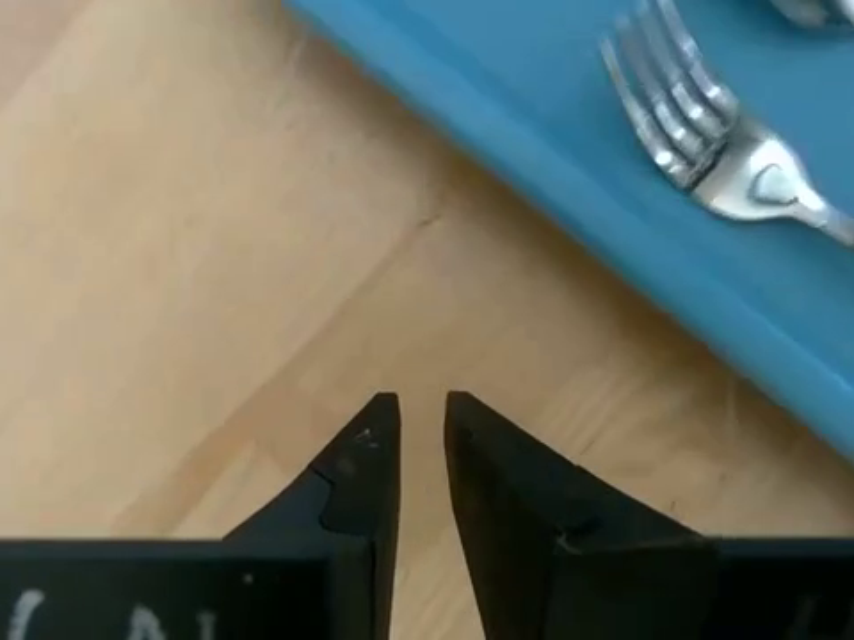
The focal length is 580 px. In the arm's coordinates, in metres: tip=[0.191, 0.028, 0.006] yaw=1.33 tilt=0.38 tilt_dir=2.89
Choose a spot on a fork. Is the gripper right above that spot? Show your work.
Fork: at (725, 159)
Where the gripper would land: (417, 414)
Gap right in the image ≈ 0.066 m
Gap up in the image ≈ 0.055 m
Image right, in the arm's axes = (cos(yaw), sin(yaw)) = (cos(1.33), sin(1.33)) = (0.238, 0.971)
Image up, in the arm's axes = (-sin(yaw), cos(yaw)) = (-0.971, 0.238)
Move = gap right × image right + gap up × image up = 0.066 × (0.238, 0.971) + 0.055 × (-0.971, 0.238) = (-0.038, 0.077) m
Goal = tip + move = (0.191, 0.028) + (-0.038, 0.077) = (0.153, 0.105) m
Distance to move = √((-0.038)² + 0.077²) = 0.086 m
Lined up (within 0.02 m)? 0.086 ≥ 0.02, so no
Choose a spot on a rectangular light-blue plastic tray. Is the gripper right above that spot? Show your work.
Rectangular light-blue plastic tray: at (486, 61)
Where the gripper would land: (417, 414)
Gap right in the image ≈ 0.016 m
Gap up in the image ≈ 0.078 m
Image right, in the arm's axes = (cos(yaw), sin(yaw)) = (cos(1.33), sin(1.33)) = (0.238, 0.971)
Image up, in the arm's axes = (-sin(yaw), cos(yaw)) = (-0.971, 0.238)
Move = gap right × image right + gap up × image up = 0.016 × (0.238, 0.971) + 0.078 × (-0.971, 0.238) = (-0.072, 0.034) m
Goal = tip + move = (0.191, 0.028) + (-0.072, 0.034) = (0.119, 0.062) m
Distance to move = √((-0.072)² + 0.034²) = 0.080 m
Lined up (within 0.02 m)? 0.080 ≥ 0.02, so no
